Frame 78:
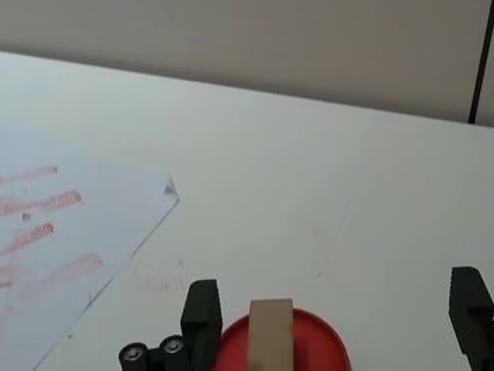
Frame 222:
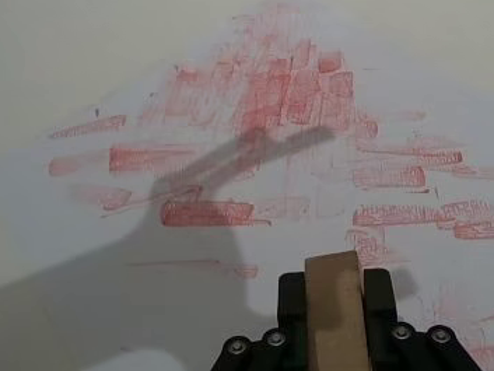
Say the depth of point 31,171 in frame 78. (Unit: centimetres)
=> approx. 38.6 cm
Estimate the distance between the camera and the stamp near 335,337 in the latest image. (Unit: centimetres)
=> approx. 15.3 cm
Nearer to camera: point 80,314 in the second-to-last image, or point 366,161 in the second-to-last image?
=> point 80,314 in the second-to-last image
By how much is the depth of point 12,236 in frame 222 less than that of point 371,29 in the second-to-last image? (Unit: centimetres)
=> 8.9 cm
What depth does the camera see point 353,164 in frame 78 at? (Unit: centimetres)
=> approx. 35.3 cm
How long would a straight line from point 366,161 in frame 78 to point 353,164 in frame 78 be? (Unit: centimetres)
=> approx. 1.0 cm
